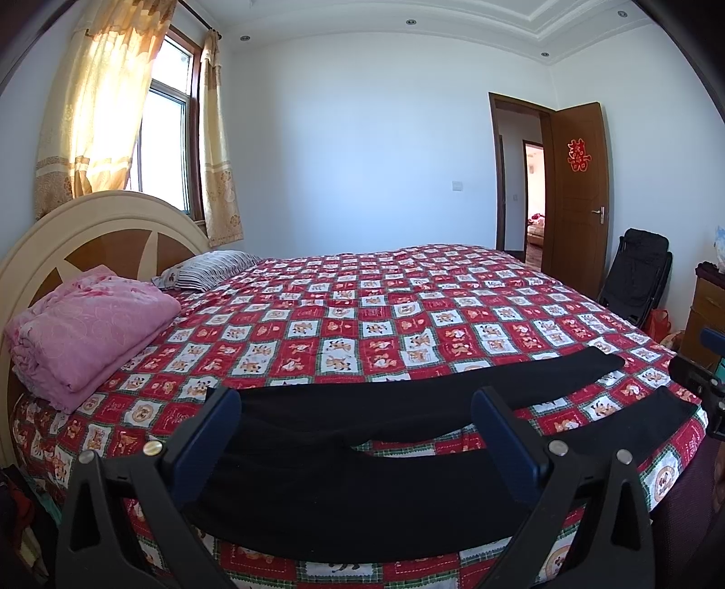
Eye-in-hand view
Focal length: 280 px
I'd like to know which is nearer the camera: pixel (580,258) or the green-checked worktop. I don't see the green-checked worktop anywhere in the frame.
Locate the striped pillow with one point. (208,267)
